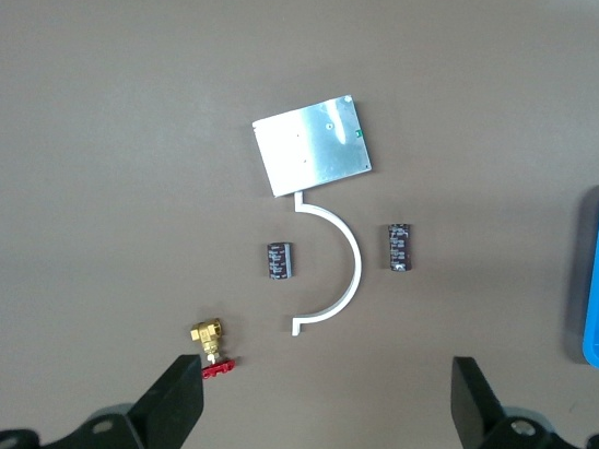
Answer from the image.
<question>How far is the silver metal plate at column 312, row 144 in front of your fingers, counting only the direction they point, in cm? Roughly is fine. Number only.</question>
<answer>38</answer>
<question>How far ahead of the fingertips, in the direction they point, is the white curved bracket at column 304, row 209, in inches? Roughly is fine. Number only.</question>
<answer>16</answer>
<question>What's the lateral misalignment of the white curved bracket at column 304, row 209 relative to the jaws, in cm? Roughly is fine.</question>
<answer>6 left</answer>
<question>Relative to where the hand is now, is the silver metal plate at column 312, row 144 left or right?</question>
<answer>left</answer>
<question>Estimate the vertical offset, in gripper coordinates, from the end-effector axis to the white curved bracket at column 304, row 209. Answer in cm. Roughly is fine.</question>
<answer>4 up</answer>
